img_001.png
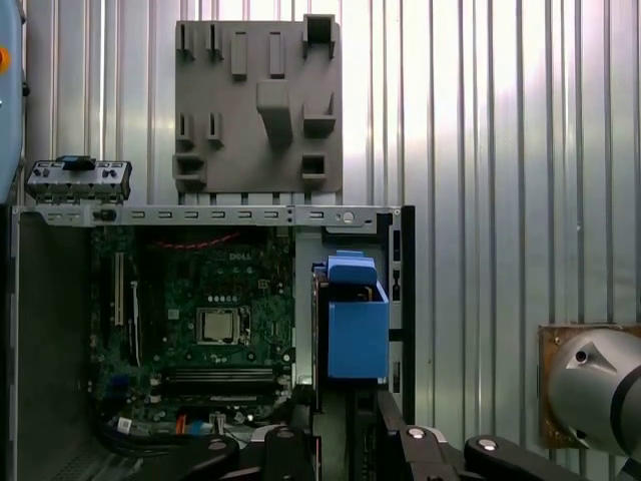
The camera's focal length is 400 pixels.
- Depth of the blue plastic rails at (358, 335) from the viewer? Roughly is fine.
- 13 centimetres.
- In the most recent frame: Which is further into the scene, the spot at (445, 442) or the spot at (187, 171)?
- The spot at (187, 171).
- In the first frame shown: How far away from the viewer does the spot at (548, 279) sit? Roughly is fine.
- 51 centimetres.
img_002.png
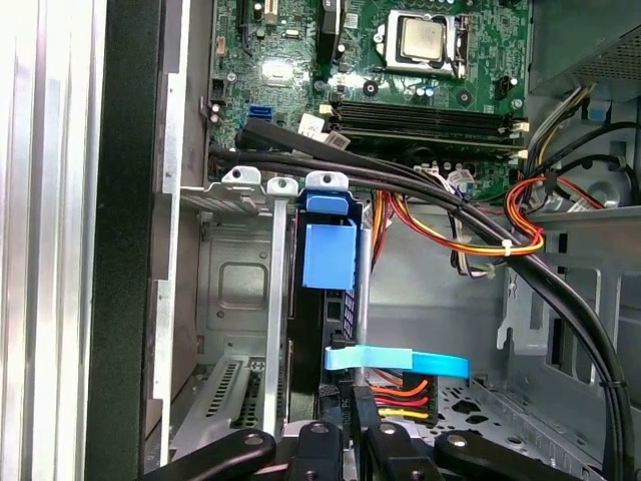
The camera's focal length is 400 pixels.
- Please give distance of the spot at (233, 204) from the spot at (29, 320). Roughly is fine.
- 21 centimetres.
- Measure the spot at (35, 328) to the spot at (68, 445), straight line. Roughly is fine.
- 9 centimetres.
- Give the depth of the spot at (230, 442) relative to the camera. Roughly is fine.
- 10 centimetres.
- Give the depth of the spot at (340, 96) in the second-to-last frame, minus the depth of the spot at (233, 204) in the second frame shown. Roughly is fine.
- 28 centimetres.
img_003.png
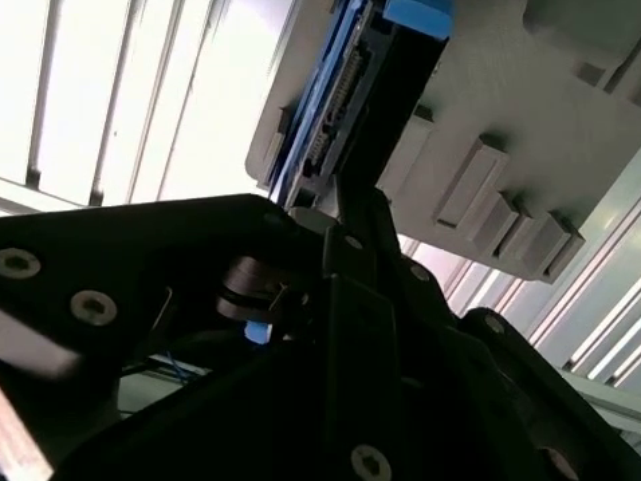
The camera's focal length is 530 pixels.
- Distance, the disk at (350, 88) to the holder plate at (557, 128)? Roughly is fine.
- 20 centimetres.
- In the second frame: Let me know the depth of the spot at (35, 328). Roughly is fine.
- 30 centimetres.
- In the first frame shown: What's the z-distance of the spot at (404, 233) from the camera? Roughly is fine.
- 34 centimetres.
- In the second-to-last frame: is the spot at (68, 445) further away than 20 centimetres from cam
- Yes.
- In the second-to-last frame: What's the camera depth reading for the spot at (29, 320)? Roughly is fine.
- 30 centimetres.
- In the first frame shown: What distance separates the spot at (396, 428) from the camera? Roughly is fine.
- 12 centimetres.
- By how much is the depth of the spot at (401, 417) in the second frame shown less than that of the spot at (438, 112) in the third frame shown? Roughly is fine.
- 11 centimetres.
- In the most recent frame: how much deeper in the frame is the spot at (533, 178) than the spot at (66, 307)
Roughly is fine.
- 24 centimetres.
